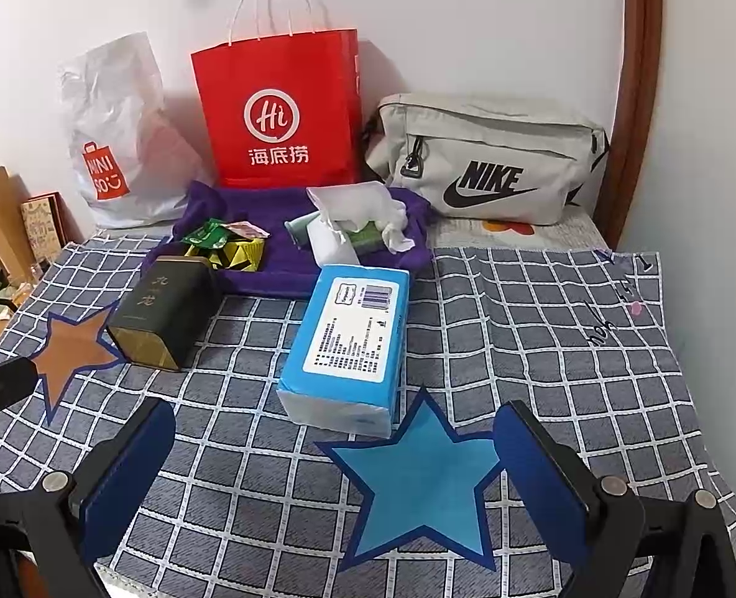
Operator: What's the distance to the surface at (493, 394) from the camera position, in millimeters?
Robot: 322 mm
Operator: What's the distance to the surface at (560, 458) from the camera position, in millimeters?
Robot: 79 mm
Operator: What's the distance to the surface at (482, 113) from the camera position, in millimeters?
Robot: 486 mm
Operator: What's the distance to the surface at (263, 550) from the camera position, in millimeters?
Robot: 235 mm
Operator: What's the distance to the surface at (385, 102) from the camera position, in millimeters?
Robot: 506 mm
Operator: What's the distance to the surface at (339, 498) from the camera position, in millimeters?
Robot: 268 mm
